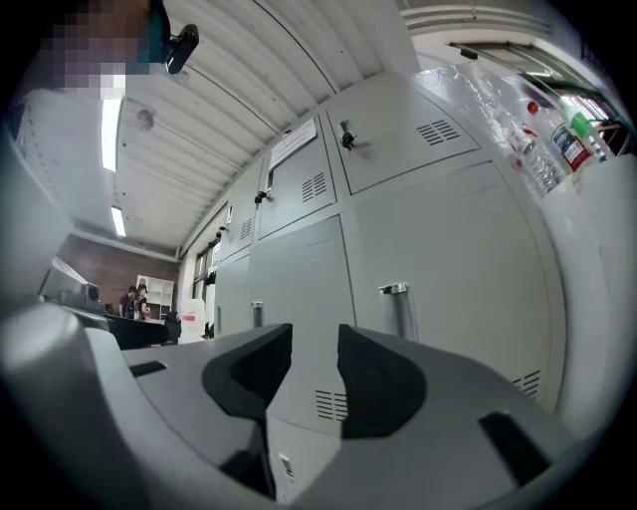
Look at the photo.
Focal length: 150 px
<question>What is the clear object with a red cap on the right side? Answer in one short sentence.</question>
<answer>It is a plastic bottle with a label.</answer>
<question>What's the range from the camera to the door handle @ [396, 305]? Use a full sentence.</question>
<answer>Along the camera's viewing axis, the door handle @ [396, 305] is 192 mm out.</answer>
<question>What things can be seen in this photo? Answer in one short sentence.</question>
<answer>There are grey metal lockers, plastic bottles, ceiling lights, people in the background and a gripper with black fingers.</answer>
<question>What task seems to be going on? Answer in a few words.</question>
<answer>Perhaps opening a locker door</answer>
<question>What's the camera's distance to the spot at pixel [289, 244]? Use a full sentence.</question>
<answer>As far as I can tell, the spot at pixel [289, 244] is 344 mm from the camera.</answer>
